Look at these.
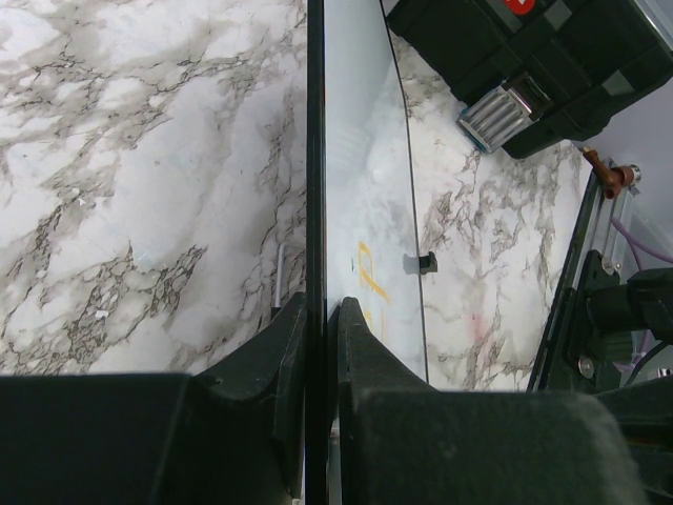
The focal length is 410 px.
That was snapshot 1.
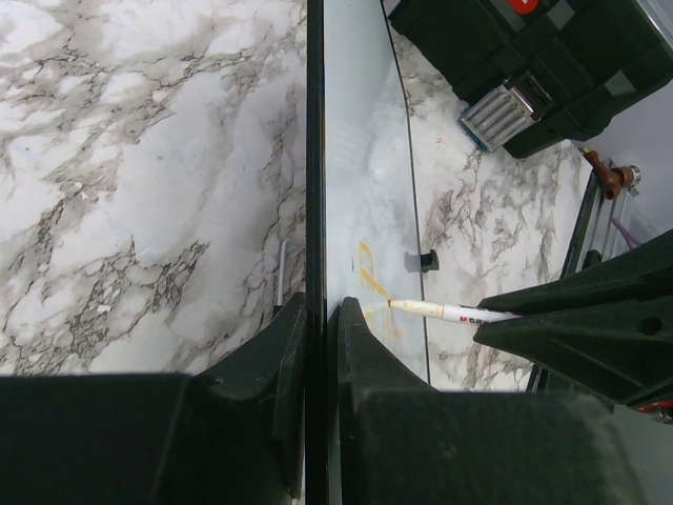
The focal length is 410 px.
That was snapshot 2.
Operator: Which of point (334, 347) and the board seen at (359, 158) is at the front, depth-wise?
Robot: point (334, 347)
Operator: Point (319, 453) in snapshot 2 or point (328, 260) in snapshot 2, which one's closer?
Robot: point (319, 453) in snapshot 2
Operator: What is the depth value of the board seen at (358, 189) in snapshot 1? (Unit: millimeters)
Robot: 188
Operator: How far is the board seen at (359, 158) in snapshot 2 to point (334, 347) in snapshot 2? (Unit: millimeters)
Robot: 100
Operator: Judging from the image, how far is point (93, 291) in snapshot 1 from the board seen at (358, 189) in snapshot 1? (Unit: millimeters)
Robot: 220
